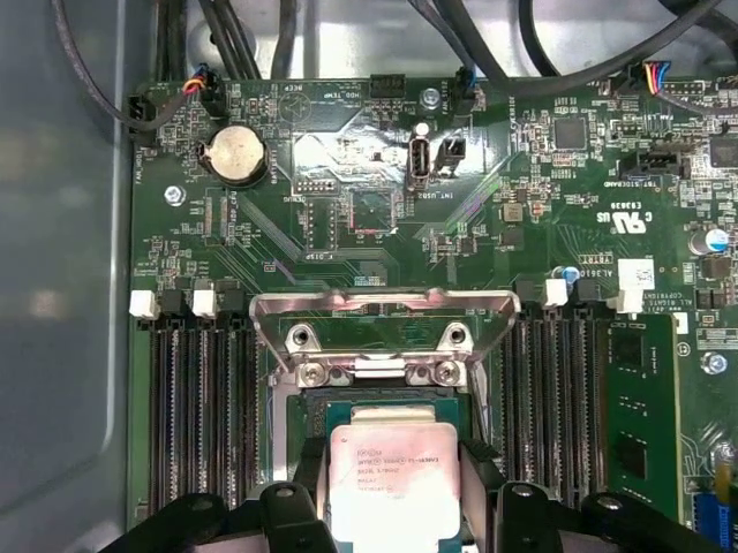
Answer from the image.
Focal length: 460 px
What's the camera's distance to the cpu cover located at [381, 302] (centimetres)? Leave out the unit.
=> 16
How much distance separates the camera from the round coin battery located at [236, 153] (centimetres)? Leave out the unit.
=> 16
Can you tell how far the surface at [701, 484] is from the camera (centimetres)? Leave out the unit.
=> 16
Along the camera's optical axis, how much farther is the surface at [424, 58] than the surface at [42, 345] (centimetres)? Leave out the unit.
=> 6
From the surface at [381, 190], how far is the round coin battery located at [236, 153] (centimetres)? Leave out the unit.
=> 5
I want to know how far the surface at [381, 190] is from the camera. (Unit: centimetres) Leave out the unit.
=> 17
